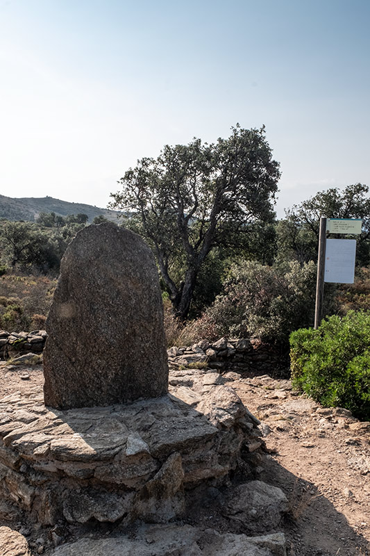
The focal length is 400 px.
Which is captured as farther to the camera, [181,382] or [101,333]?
[181,382]

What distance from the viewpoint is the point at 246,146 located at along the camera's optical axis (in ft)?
47.1

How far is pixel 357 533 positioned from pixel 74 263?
3.34m

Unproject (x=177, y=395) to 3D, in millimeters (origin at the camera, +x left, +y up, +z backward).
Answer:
(81, -1246, -4199)

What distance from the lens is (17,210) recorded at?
6800 centimetres

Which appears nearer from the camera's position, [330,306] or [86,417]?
[86,417]

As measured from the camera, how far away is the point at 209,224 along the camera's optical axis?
1603 cm

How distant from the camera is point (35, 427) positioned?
3.48 metres

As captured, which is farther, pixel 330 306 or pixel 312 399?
pixel 330 306

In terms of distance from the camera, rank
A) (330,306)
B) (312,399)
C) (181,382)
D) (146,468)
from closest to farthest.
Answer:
1. (146,468)
2. (181,382)
3. (312,399)
4. (330,306)

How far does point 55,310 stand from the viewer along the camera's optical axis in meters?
3.86

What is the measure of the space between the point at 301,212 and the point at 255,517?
1916 centimetres

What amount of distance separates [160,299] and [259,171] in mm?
11779

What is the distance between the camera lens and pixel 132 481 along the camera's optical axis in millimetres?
3016

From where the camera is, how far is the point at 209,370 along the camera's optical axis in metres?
7.26

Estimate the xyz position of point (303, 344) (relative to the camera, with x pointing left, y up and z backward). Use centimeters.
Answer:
(-186, -104, -620)

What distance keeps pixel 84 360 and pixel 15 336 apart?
5.27 metres

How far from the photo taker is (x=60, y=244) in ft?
94.3

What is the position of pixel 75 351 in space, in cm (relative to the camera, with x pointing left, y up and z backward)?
(106, -71, -383)

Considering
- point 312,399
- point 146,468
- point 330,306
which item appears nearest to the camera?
point 146,468

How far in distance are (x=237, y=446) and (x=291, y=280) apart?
6571 millimetres

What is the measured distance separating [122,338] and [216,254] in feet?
45.6

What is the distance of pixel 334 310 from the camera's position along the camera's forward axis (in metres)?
10.1
